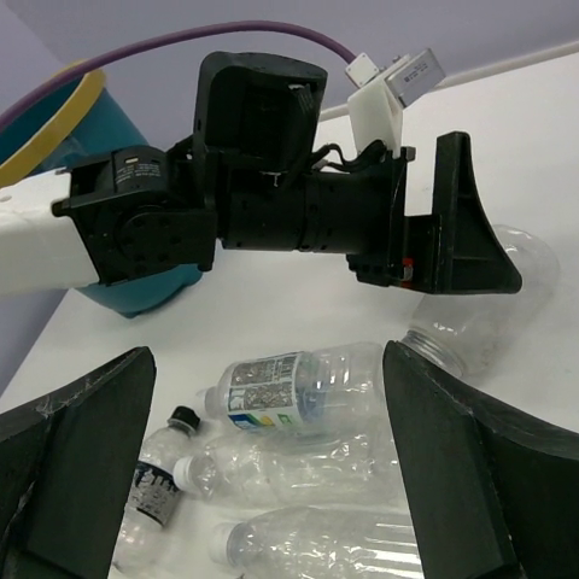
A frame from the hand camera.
In order to align with the labelled bottle located at (460, 332), should the arm translate left or right?
[A] left [B] right
-> [B] right
Is the gripper going to be short of the labelled bottle located at (460, 332) even after moving 8 centimetres in the direction it points?
[A] Yes [B] No
-> [A] Yes
So how far away from us is the teal bin located at (77, 123) in this picture?
[A] 18 centimetres [B] 11 centimetres [C] 49 centimetres [D] 30 centimetres
-> [C] 49 centimetres
Checking alignment with the teal bin located at (77, 123): does the arm go left or right?
[A] right [B] left
-> [B] left
